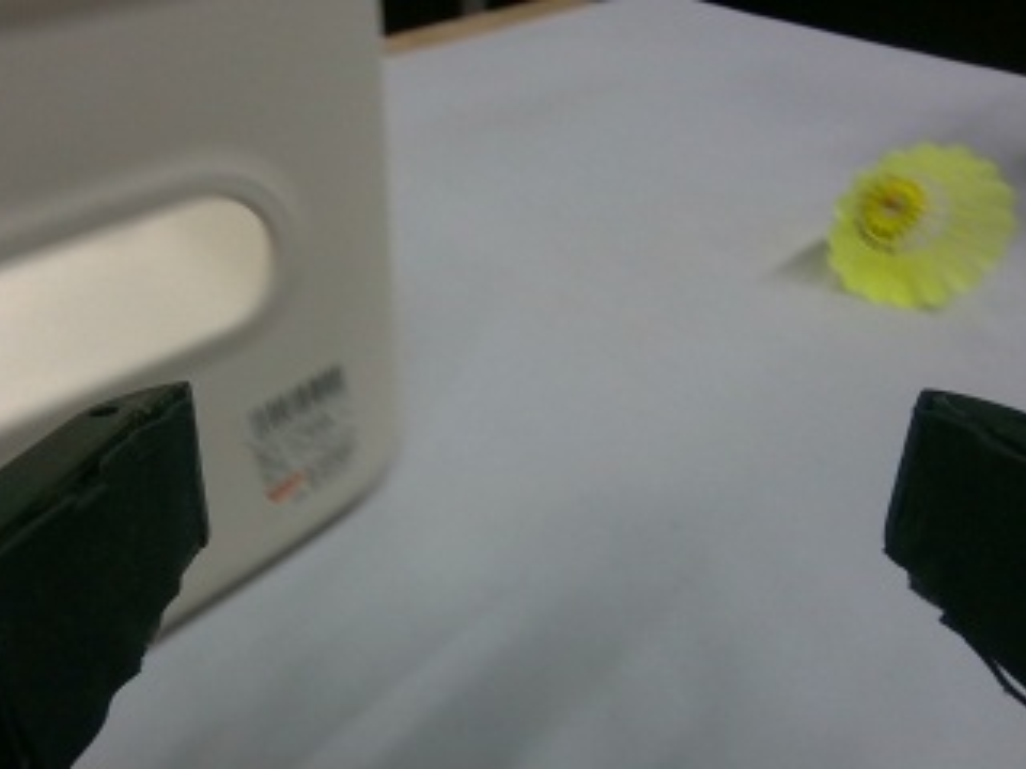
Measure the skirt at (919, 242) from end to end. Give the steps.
True size ≈ 6.9 cm
Opposite edges: (913, 309), (930, 143)
Apparent size = √((930 - 913)² + (309 - 143)²) = 167 px
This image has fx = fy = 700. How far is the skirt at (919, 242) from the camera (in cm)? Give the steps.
Distance = focal length · true size / apparent size = 700 · 6.9 / 167 = 28.9 cm
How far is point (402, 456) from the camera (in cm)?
22.6
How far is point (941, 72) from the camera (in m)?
0.513
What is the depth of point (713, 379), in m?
0.258
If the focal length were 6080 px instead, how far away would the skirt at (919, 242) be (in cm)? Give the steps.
Distance = focal length · true size / apparent size = 6080 · 6.9 / 167 = 251.2 cm
